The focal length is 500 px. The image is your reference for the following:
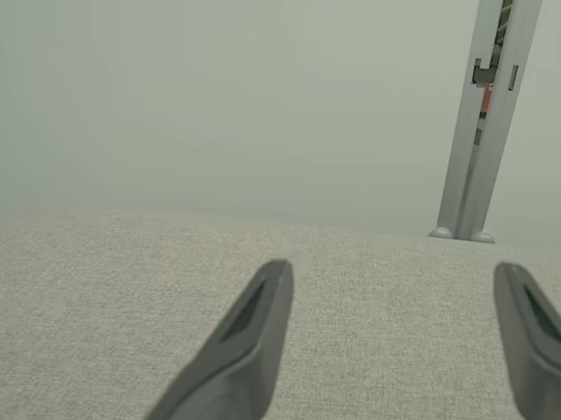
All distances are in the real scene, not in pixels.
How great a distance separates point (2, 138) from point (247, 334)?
85.2cm

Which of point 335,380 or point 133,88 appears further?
point 133,88

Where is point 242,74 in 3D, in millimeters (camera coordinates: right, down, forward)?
(-49, -188, 731)

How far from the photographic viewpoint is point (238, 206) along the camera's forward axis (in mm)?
811

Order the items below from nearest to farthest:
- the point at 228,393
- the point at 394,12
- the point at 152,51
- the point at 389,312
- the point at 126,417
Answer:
the point at 228,393 < the point at 126,417 < the point at 389,312 < the point at 394,12 < the point at 152,51

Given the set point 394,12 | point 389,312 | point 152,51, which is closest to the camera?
point 389,312

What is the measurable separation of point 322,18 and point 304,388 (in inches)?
21.51

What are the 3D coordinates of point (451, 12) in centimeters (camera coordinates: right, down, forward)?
(22.6, -26.3, 65.3)

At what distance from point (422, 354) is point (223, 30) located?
55.6 cm

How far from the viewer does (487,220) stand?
758 millimetres

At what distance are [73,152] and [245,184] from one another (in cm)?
25.7

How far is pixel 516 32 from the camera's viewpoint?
0.645m

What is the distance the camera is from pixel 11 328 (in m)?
0.326

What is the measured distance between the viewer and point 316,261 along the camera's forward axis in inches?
15.82

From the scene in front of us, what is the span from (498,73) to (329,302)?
49.4 cm

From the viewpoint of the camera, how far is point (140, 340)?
31.0 centimetres

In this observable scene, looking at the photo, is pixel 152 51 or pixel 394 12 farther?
pixel 152 51

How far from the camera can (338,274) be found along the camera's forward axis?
38.2cm

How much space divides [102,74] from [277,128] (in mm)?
250

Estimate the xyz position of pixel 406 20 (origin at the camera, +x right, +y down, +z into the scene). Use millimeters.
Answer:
(168, -253, 667)

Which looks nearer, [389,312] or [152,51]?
[389,312]

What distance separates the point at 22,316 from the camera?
336 millimetres

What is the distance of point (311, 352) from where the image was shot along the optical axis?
29.6 centimetres
